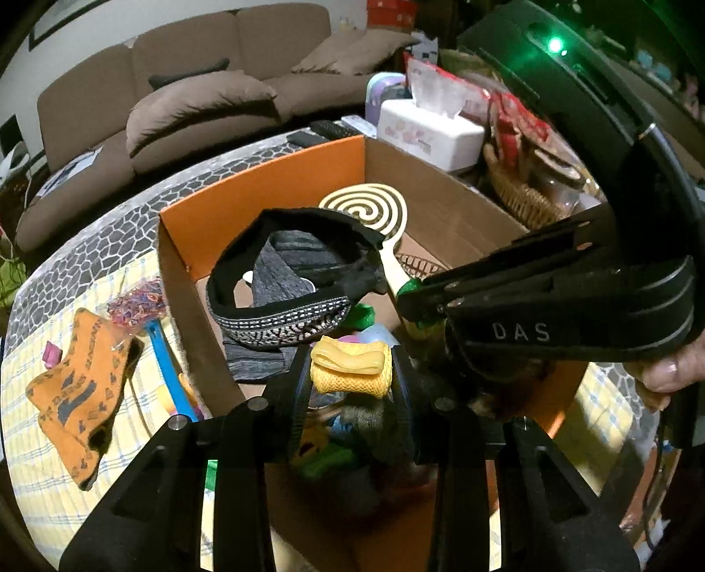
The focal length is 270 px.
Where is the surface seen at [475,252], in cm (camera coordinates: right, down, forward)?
(12.1, -3.2, 24.4)

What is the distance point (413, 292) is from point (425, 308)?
11mm

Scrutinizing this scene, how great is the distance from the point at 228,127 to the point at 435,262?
841 millimetres

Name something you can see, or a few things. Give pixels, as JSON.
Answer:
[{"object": "tabletop", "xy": [40, 493]}, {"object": "yellow mesh roll", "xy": [351, 368]}, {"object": "orange cloth", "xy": [75, 387]}]

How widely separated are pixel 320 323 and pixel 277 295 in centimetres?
4.7

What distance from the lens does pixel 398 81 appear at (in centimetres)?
46.5

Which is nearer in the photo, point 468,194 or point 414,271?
point 468,194

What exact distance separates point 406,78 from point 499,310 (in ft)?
1.896

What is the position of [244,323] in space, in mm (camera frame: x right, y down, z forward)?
(-71, 25, 173)

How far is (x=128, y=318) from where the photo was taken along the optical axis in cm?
19.9

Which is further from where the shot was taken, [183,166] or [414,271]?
[183,166]

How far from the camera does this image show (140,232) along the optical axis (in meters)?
0.315

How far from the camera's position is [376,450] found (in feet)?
0.457

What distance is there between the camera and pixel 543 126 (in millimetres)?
217

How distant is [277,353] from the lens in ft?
0.633

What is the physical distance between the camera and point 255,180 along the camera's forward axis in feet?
0.770

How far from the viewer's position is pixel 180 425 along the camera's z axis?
0.206ft

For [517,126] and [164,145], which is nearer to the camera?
[517,126]
